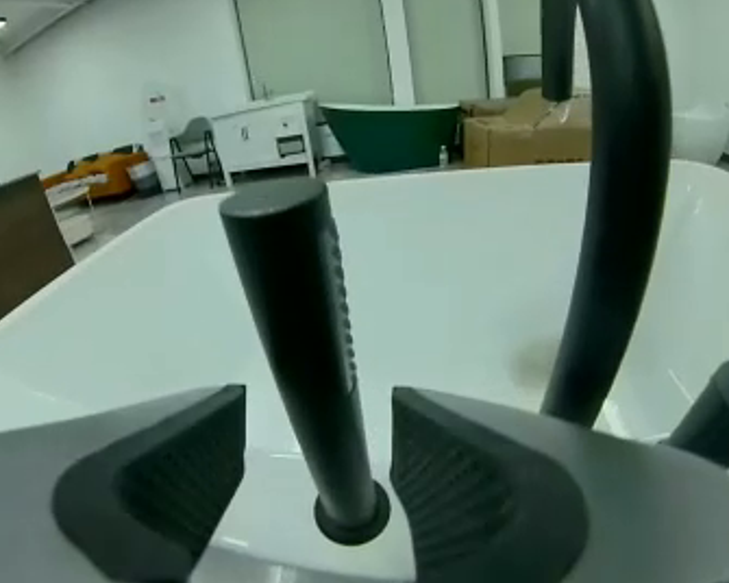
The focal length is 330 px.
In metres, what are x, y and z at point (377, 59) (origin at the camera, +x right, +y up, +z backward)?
(0.207, 2.337, -2.846)

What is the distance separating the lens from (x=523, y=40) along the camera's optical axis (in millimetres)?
2674

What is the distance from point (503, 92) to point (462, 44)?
0.652 m

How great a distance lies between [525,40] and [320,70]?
219.9 centimetres

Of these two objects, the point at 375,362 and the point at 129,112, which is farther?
the point at 129,112

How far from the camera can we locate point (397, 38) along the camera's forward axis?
8.675ft

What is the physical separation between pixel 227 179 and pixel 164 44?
182.6 cm

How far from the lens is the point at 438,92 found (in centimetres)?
302.5

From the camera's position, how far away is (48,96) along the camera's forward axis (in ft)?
9.044

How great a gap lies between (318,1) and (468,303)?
11.218 ft

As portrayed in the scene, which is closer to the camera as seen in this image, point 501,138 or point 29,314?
point 29,314

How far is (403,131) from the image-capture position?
2.675 meters

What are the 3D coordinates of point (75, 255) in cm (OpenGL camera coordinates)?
(-226.3, 18.7, -199.1)

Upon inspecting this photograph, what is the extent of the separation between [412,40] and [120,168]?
11.777 ft

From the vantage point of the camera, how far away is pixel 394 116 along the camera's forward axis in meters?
2.588

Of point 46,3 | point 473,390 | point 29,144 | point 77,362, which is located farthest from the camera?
point 29,144

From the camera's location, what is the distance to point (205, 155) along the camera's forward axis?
3.107 meters

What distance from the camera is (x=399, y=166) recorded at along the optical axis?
286.9 cm

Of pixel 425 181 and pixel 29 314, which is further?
pixel 425 181

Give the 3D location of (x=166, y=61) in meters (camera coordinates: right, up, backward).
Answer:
(-2.195, 2.541, -2.679)

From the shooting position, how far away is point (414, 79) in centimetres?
295.7

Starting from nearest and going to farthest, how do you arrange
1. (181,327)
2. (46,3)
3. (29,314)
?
(29,314)
(181,327)
(46,3)

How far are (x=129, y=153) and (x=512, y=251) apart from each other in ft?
14.464
